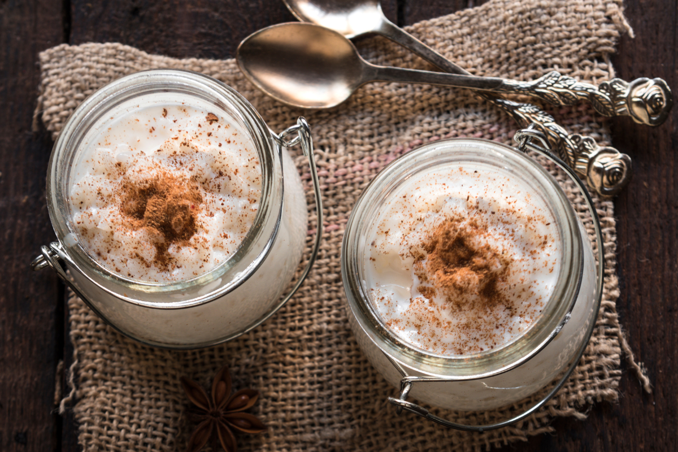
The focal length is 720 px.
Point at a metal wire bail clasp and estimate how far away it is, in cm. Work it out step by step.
Position in the image: (318, 201)
Endpoints: (296, 291), (300, 116)
Apparent size = √((300 - 296)² + (291 - 116)²) = 175 px
Actual size ≈ 5.2 cm
Distance = focal length · actual size / apparent size = 720 · 5.2 / 175 = 21.4 cm
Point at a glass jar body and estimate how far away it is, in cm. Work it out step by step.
Position in the image: (218, 285)
Endpoints: (133, 74), (228, 338)
Apparent size = √((228 - 133)² + (338 - 74)²) = 281 px
Actual size ≈ 8.0 cm
Distance = focal length · actual size / apparent size = 720 · 8.0 / 281 = 20.5 cm
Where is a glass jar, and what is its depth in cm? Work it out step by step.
Position in the image: (511, 356)
Endpoints: (474, 139), (482, 427)
Apparent size = √((482 - 474)² + (427 - 139)²) = 288 px
Actual size ≈ 8.0 cm
Distance = focal length · actual size / apparent size = 720 · 8.0 / 288 = 20.0 cm
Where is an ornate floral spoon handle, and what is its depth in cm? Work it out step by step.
Position in the image: (568, 146)
Endpoints: (377, 30), (629, 159)
Apparent size = √((629 - 377)² + (159 - 30)²) = 283 px
Actual size ≈ 9.3 cm
Distance = focal length · actual size / apparent size = 720 · 9.3 / 283 = 23.7 cm
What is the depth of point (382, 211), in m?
0.20
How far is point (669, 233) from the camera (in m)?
0.24
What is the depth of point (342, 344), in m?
0.24
